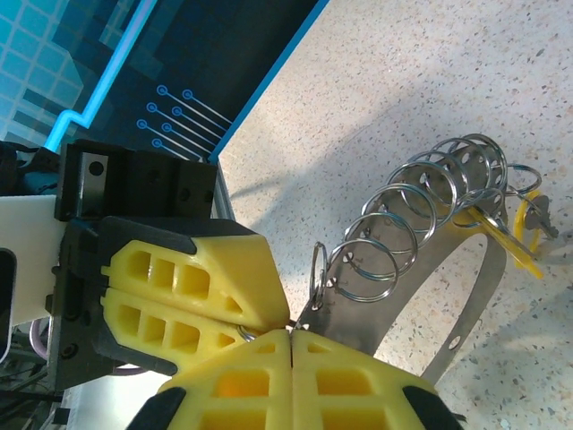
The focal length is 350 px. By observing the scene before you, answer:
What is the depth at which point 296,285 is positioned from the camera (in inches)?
12.48

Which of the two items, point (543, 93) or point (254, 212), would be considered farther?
point (254, 212)

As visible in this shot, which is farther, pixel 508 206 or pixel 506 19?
pixel 506 19

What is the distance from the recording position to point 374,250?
0.371ft

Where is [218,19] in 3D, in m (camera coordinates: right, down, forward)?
(-0.115, -0.328, 0.573)

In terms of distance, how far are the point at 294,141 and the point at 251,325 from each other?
1.146 ft

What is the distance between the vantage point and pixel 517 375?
0.166 m

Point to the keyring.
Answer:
(487,277)

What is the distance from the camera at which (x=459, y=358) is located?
188 mm

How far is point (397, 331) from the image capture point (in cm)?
22.3

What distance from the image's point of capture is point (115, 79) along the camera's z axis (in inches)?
22.84

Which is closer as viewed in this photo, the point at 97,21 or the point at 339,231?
the point at 339,231

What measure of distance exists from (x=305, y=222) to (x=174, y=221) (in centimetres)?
22.5

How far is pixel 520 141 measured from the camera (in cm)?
21.2

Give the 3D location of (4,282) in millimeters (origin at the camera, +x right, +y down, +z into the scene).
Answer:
(-101, 23, 124)

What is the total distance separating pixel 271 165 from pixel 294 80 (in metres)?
0.147

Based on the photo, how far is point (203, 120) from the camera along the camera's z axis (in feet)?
2.161

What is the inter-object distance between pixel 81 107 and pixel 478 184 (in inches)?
25.69
